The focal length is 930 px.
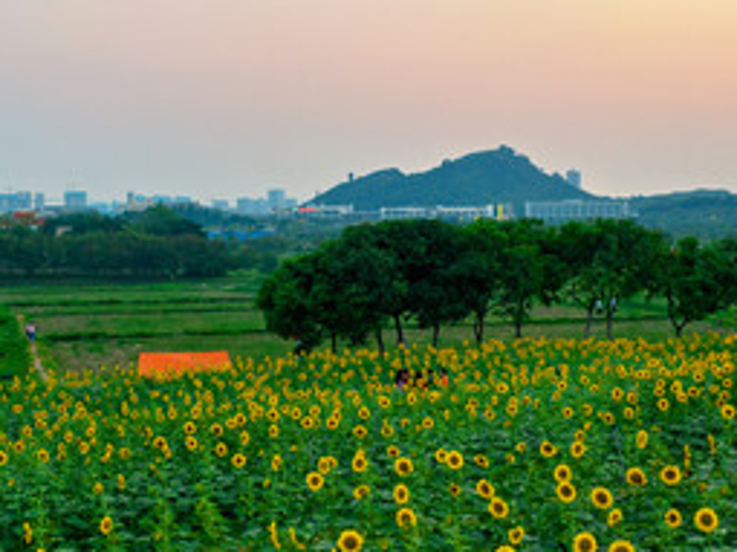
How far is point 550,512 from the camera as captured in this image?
274 inches

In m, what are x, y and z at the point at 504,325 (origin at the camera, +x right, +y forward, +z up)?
(7.63, 54.16, -2.76)

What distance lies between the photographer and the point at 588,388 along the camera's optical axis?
1337cm

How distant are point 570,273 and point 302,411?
27.9 metres

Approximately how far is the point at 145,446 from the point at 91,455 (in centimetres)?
71

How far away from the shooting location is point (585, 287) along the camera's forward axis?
37.9 m

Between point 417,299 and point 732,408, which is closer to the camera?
point 732,408

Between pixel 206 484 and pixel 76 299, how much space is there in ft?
212

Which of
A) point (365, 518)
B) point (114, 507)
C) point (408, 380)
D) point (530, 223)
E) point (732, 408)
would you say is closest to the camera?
point (365, 518)

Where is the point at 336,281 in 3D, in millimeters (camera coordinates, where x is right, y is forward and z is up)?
(-1147, 31938, -184)

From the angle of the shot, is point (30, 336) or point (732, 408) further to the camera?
point (30, 336)

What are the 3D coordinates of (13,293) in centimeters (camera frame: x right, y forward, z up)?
(-2992, 7633, -148)

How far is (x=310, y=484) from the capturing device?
745 centimetres

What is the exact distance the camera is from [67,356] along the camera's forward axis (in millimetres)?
40946

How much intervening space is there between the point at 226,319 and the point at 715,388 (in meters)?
46.5

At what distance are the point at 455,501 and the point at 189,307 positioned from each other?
58232mm

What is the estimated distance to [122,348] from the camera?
44293 millimetres

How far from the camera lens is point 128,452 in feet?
31.2

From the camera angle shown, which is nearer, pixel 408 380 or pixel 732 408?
pixel 732 408

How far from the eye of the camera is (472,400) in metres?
12.3

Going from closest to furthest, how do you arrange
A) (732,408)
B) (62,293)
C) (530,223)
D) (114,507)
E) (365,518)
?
1. (365,518)
2. (114,507)
3. (732,408)
4. (530,223)
5. (62,293)

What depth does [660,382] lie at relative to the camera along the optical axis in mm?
12113

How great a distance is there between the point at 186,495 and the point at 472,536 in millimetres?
3287
